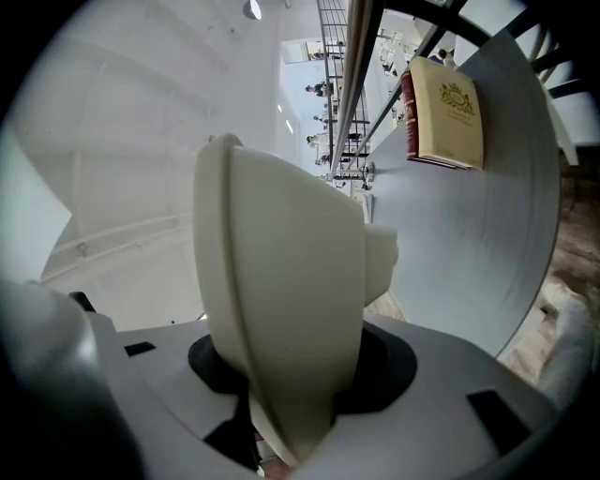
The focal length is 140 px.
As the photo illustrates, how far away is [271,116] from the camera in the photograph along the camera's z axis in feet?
8.364

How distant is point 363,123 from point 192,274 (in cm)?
467.0

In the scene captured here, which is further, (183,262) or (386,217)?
(183,262)

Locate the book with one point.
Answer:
[449, 113]

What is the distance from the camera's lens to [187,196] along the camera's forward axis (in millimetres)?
2141

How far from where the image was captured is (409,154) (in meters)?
0.244

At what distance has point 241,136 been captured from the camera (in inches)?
105.27

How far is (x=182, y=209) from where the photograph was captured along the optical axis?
2.067 m

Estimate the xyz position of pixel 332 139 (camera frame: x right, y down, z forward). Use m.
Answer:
(0.613, -2.014, 2.468)

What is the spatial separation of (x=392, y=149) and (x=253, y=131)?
3264 mm

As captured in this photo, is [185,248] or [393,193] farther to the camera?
[185,248]

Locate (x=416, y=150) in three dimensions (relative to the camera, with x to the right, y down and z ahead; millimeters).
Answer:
(241, -186, 218)

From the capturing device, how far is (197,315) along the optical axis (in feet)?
7.196

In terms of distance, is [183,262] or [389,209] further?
[183,262]

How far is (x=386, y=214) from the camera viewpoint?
0.734m

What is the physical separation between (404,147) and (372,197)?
1.629ft

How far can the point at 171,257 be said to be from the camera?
72.52 inches

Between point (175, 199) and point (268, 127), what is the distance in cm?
242.5
